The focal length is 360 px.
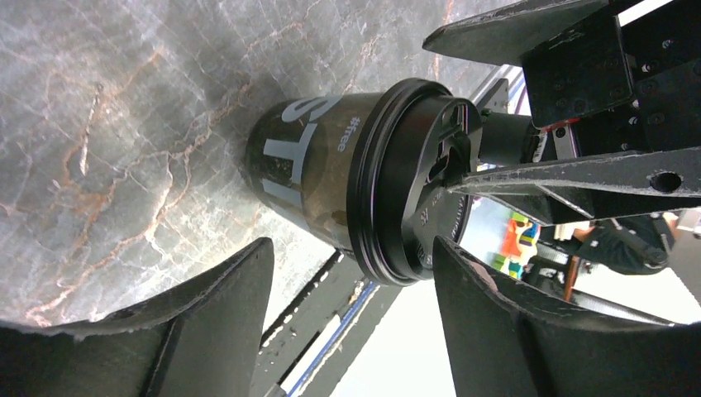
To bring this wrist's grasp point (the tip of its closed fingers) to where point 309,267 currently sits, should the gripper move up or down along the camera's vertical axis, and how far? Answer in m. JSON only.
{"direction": "down", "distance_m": 0.031}

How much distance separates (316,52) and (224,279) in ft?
0.54

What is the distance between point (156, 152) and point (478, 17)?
0.523 ft

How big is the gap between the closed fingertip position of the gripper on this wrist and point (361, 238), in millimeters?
21

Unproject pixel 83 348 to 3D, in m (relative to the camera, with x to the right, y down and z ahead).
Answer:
(-0.035, 0.019, 0.045)

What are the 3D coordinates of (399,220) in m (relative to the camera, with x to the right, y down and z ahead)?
(0.015, 0.007, 0.125)

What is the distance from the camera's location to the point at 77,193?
13.9 centimetres

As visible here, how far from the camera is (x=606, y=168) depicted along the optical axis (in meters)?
0.14

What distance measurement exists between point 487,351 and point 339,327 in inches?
9.28

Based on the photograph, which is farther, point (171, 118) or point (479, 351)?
point (171, 118)

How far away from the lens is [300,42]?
20.7 centimetres

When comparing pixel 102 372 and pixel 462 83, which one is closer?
pixel 102 372

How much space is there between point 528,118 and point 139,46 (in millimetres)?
379

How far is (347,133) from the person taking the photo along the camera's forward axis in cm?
13.4

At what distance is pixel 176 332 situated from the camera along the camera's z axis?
0.224 feet

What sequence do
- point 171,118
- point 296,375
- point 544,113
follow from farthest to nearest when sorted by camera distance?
1. point 296,375
2. point 544,113
3. point 171,118

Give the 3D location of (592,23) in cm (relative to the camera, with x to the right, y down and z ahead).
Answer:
(11.2, -8.4, 16.8)

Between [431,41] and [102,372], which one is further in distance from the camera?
[431,41]

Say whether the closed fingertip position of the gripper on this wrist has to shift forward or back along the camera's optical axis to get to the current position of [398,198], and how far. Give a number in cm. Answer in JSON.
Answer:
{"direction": "back", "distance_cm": 2.5}

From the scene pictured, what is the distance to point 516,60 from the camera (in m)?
0.20

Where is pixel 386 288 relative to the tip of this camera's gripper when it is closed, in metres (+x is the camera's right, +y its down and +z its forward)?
(0.032, 0.069, 0.204)

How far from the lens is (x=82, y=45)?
12.9 cm

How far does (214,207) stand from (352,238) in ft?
0.30

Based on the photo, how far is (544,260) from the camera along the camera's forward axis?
11.915 feet

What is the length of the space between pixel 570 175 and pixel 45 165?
0.20 meters

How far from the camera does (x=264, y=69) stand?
0.19 m

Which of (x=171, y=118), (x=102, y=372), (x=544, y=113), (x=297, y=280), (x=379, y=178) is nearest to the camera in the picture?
(x=102, y=372)
